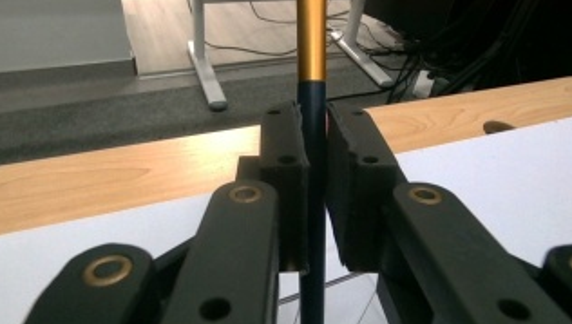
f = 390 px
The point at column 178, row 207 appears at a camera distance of 30.5 centimeters.
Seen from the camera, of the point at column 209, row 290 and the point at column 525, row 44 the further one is the point at column 525, row 44.
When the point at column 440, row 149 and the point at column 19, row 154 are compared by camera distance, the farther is the point at column 19, row 154.
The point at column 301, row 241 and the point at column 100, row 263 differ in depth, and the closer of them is the point at column 100, row 263.
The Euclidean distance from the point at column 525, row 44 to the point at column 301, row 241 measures 156.3 centimeters.
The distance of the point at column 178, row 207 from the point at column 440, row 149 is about 26.2 centimeters.
